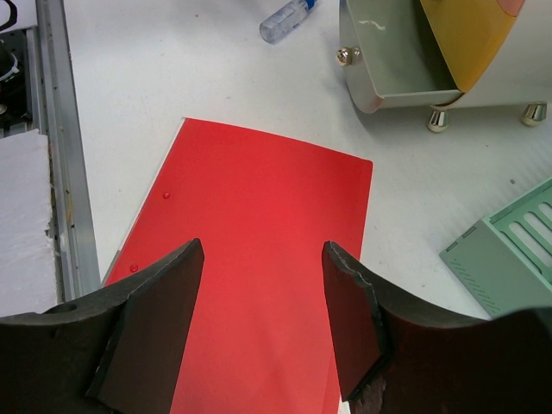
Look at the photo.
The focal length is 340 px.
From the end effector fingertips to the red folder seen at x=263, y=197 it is 238 mm.
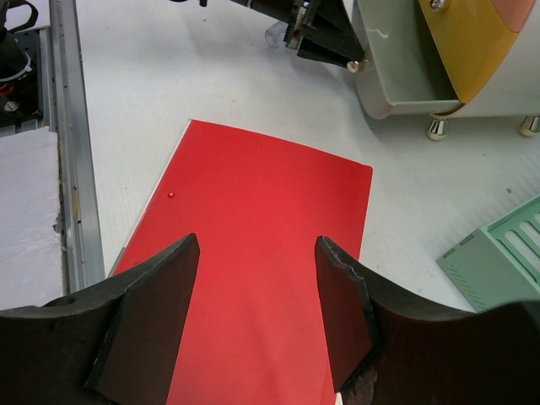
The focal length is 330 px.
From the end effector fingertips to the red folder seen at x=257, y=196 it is 241 mm.
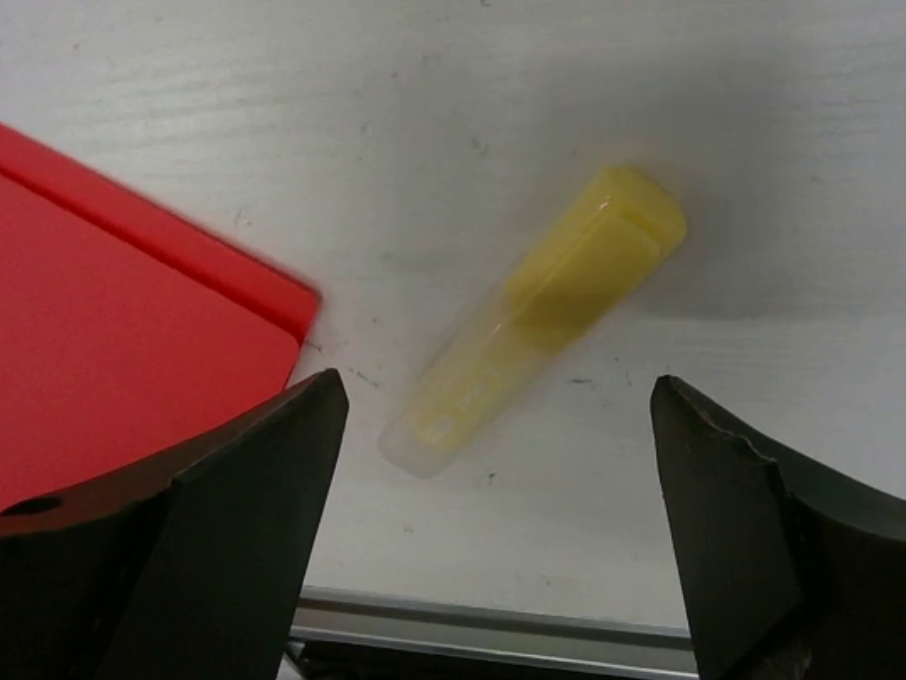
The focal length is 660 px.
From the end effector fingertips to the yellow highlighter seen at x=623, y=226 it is 45 mm.
